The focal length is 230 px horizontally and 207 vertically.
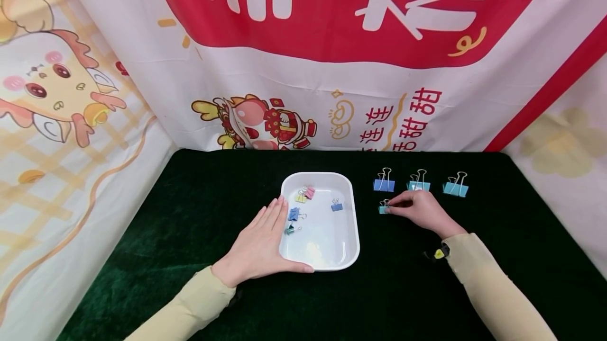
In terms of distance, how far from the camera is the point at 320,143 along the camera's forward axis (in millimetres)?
686

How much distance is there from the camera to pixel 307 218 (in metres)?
0.548

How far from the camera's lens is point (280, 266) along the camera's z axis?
38.8 cm

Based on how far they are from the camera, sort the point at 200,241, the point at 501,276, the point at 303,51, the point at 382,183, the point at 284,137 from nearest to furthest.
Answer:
the point at 501,276, the point at 303,51, the point at 200,241, the point at 382,183, the point at 284,137

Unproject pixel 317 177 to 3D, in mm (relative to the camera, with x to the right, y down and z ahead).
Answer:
(23, 22, 599)

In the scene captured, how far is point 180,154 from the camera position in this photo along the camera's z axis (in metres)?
0.719

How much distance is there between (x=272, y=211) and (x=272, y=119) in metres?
0.305

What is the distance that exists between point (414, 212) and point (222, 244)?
0.425 m

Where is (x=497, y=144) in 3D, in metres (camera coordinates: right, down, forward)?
(0.561, -0.086, 0.676)

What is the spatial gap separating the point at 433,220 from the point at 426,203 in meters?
0.039

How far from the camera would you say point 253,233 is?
1.401 ft

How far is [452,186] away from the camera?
58.3 cm

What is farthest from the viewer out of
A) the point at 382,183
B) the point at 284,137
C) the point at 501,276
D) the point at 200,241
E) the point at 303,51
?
the point at 284,137

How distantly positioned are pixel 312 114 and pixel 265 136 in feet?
0.539

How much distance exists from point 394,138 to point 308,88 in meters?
0.296

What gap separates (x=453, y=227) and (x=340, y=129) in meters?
0.368

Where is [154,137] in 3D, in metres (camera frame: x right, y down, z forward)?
(-0.423, -0.101, 0.626)

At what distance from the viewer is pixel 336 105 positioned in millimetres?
569

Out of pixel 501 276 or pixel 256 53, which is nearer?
pixel 501 276

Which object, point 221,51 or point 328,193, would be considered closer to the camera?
point 221,51

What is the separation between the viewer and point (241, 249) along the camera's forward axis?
1.297 ft

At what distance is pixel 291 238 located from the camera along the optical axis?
0.506 m
